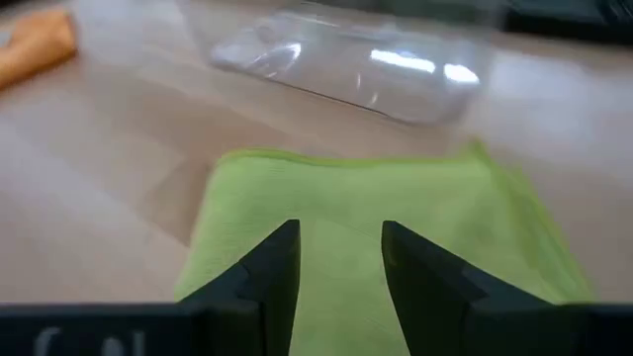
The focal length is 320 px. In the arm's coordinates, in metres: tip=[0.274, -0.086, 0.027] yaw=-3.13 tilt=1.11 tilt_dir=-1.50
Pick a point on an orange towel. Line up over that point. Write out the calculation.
Orange towel: pixel (43, 43)
Going straight down, the gripper lands at: (352, 286)
Offset right in the image ~ -0.282 m
Offset up in the image ~ 0.247 m
Image right, in the arm's axes = (cos(yaw), sin(yaw)) = (cos(-3.13), sin(-3.13)) = (-1.000, -0.012)
Image up, in the arm's axes = (-sin(yaw), cos(yaw)) = (0.012, -1.000)
Move = offset right * image right + offset up * image up = -0.282 * (-1.000, -0.012) + 0.247 * (0.012, -1.000) = (0.285, -0.244) m
Target = tip + move = (0.274, -0.086) + (0.285, -0.244) = (0.559, -0.330) m
Distance to move = sqrt(0.285**2 + (-0.244)**2) = 0.375 m
Lined up already (within 0.02 m)? 0.375 >= 0.02, so no
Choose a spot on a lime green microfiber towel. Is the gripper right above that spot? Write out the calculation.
Lime green microfiber towel: pixel (462, 201)
Going straight down, the gripper lands at: (352, 286)
Offset right in the image ~ 0.059 m
Offset up in the image ~ 0.041 m
Image right, in the arm's axes = (cos(yaw), sin(yaw)) = (cos(-3.13), sin(-3.13)) = (-1.000, -0.012)
Image up, in the arm's axes = (-sin(yaw), cos(yaw)) = (0.012, -1.000)
Move = offset right * image right + offset up * image up = 0.059 * (-1.000, -0.012) + 0.041 * (0.012, -1.000) = (-0.059, -0.042) m
Target = tip + move = (0.274, -0.086) + (-0.059, -0.042) = (0.215, -0.128) m
Distance to move = sqrt((-0.059)**2 + (-0.042)**2) = 0.072 m
Lined up (within 0.02 m)? 0.072 >= 0.02, so no
